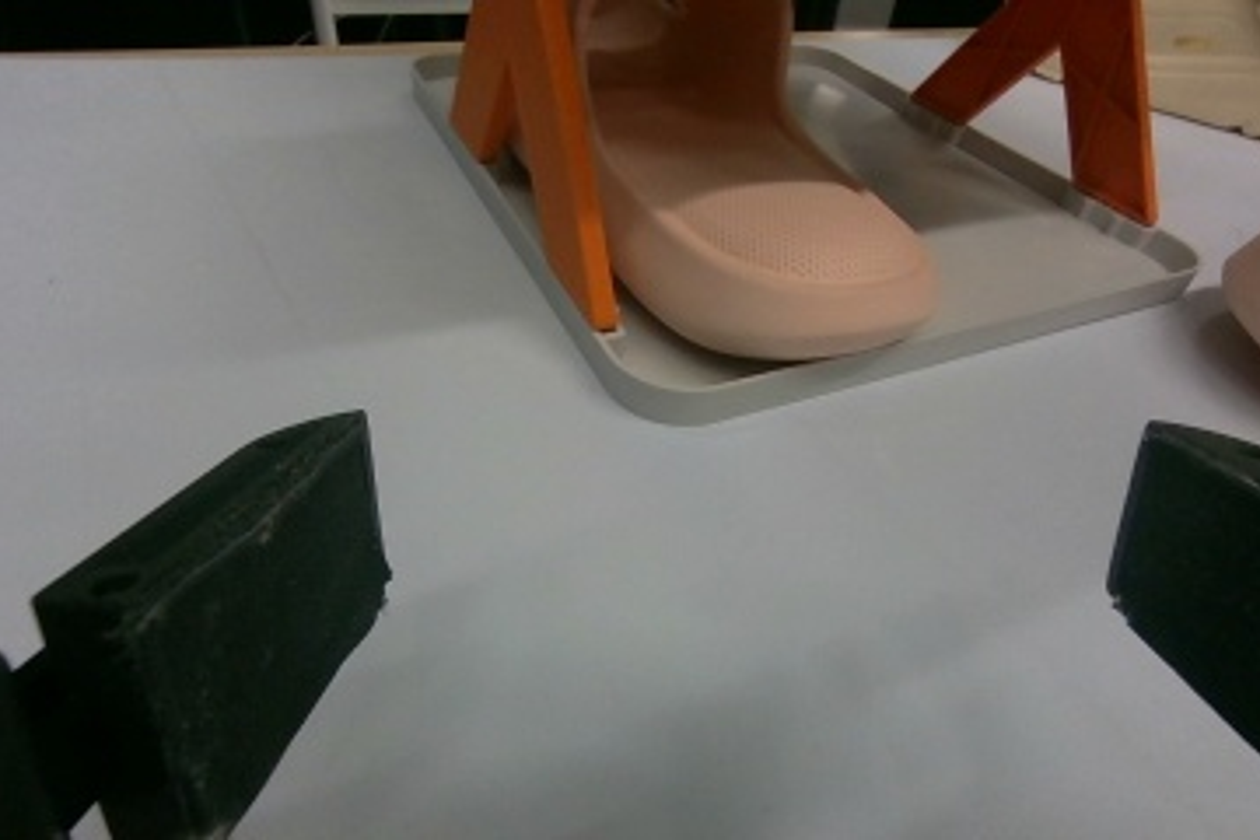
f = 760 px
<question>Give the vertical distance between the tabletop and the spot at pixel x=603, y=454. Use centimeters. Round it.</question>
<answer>0 cm</answer>
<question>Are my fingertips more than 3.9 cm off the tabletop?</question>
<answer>Yep</answer>
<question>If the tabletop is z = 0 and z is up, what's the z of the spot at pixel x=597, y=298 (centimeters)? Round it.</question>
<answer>2 cm</answer>
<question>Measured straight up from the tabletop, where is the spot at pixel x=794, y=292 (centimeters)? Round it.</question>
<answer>3 cm</answer>
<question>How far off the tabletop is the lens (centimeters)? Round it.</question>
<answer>13 cm</answer>
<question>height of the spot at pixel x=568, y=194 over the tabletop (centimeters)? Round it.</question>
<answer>4 cm</answer>
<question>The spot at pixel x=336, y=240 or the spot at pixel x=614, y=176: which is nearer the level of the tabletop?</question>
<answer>The spot at pixel x=336, y=240</answer>
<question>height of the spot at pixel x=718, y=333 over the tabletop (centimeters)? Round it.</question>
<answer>2 cm</answer>
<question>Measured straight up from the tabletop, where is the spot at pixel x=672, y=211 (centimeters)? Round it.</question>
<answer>4 cm</answer>
